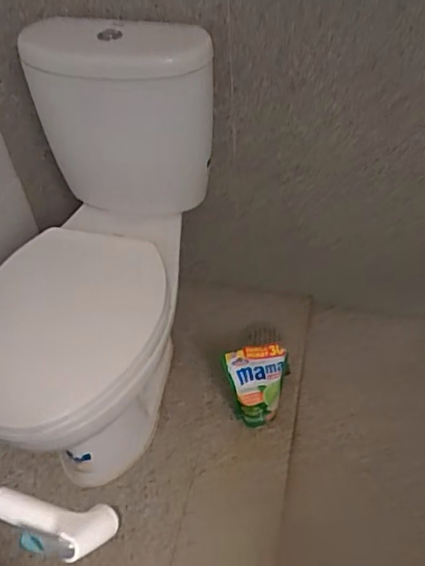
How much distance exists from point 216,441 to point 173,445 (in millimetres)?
101

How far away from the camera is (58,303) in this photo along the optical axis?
108.1 centimetres

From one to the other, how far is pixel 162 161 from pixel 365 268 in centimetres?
65.3

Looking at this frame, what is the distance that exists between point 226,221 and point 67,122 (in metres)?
0.499

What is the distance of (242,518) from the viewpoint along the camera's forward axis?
1168 mm

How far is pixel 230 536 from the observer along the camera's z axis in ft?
3.746

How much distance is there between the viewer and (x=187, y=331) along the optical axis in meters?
1.460

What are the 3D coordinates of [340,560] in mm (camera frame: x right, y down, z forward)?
(256, 551, 1108)

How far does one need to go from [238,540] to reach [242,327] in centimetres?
54.6

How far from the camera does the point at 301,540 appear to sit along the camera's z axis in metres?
1.136

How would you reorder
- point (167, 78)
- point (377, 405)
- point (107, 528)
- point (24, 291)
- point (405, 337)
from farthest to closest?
point (405, 337) → point (377, 405) → point (24, 291) → point (167, 78) → point (107, 528)

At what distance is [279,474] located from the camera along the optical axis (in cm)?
122.8

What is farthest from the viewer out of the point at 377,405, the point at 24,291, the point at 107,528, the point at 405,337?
the point at 405,337

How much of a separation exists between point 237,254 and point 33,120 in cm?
63.0

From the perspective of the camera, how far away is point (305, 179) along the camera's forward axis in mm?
1279

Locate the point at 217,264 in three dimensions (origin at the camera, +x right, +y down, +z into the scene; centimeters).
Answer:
(1.3, -5.3, 155.4)

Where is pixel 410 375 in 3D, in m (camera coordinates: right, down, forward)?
(0.511, 0.238, 1.403)

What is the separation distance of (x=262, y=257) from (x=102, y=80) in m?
0.701

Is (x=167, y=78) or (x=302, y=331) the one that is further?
(x=302, y=331)

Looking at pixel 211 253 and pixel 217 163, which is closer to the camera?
pixel 217 163

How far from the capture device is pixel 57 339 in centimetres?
102.4

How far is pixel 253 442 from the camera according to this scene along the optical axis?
1.278 metres

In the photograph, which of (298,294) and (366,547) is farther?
(298,294)
